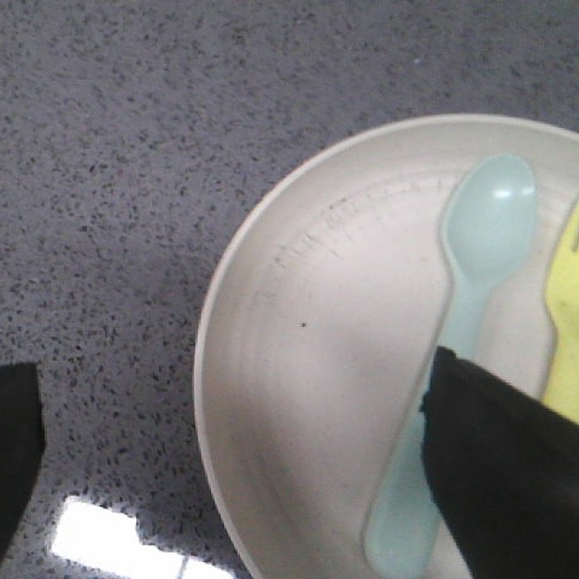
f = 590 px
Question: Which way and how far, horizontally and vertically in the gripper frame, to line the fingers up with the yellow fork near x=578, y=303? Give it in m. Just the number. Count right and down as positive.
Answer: (0.132, 0.020)

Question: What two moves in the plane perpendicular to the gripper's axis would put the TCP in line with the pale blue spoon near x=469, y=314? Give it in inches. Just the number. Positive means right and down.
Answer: (3.6, 0.9)

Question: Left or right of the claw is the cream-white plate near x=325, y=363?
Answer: right

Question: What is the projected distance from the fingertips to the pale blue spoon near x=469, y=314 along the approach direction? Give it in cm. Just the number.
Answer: 10.5

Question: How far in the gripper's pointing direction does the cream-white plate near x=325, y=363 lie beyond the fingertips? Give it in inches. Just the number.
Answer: 4.1

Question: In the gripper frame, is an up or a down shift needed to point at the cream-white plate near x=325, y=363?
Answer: down

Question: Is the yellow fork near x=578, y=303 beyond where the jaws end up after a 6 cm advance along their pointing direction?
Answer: yes

